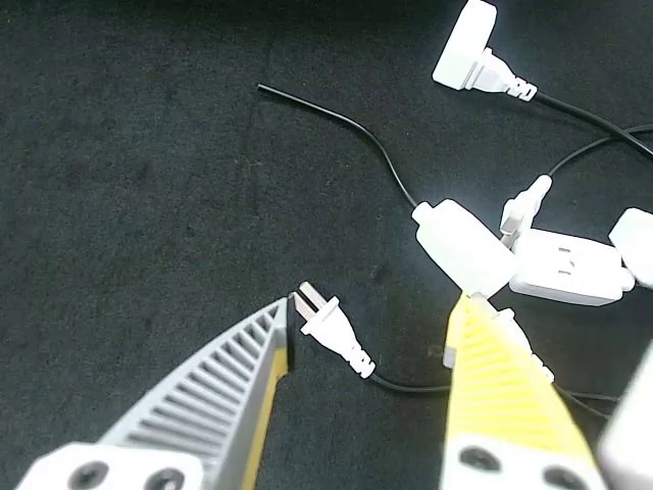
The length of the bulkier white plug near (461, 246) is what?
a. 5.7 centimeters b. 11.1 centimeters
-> a
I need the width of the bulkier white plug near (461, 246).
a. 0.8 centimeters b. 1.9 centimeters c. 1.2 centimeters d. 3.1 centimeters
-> d
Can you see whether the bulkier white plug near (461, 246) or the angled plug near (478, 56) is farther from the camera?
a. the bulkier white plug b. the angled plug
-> b
